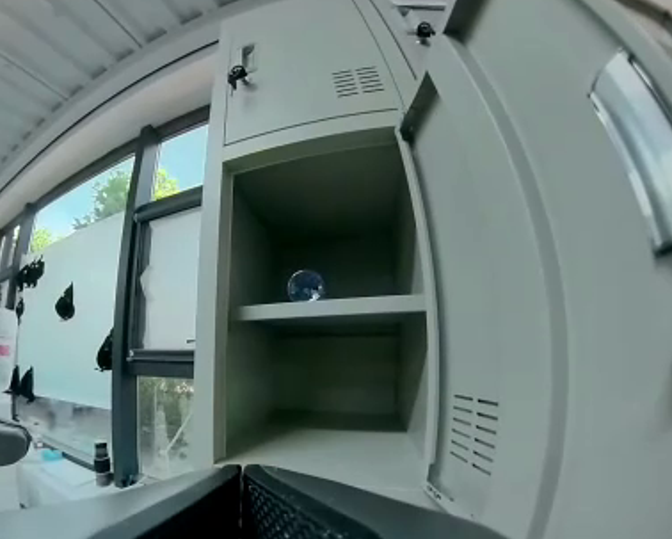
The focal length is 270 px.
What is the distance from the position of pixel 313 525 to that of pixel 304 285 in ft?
1.257

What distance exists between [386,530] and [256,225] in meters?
0.559

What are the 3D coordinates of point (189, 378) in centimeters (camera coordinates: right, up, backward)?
(-60.4, -44.5, -94.5)

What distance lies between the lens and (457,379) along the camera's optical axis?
0.242 metres

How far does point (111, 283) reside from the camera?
3.887 ft

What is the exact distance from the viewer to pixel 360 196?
53.0 cm

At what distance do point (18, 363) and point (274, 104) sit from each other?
271.7cm

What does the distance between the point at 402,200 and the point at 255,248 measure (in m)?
0.283

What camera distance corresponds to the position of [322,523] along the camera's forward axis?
4.8 centimetres

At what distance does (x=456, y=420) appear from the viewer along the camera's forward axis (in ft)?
0.756

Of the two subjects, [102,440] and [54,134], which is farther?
[54,134]

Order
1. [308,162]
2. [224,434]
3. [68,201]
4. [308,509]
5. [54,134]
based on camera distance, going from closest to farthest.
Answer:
1. [308,509]
2. [224,434]
3. [308,162]
4. [54,134]
5. [68,201]

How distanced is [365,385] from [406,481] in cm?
39.4

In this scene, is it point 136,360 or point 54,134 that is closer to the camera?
point 136,360

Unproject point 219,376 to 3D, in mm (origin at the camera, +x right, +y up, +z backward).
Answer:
(-136, -126, -282)

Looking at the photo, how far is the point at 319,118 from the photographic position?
1.226ft

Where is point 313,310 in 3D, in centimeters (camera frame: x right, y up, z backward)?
(-2.7, -5.2, -34.9)

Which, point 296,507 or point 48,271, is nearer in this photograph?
point 296,507

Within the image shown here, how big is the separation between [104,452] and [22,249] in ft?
7.146

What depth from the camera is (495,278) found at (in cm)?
20.3

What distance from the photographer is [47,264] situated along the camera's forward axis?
4.401ft

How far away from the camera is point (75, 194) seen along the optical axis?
1529 millimetres

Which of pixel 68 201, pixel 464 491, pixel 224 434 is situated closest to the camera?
pixel 464 491
